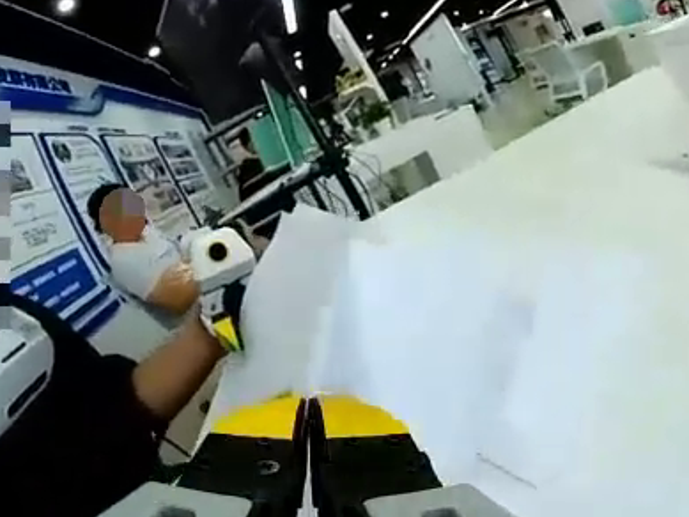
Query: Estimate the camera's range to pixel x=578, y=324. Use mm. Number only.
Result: 219
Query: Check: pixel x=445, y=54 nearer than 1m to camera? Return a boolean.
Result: False
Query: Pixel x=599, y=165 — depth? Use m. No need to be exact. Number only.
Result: 0.40
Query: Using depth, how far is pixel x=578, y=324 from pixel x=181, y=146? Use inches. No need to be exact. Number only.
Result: 181
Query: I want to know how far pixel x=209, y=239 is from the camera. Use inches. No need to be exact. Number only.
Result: 16
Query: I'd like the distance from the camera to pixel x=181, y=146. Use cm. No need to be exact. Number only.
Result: 405
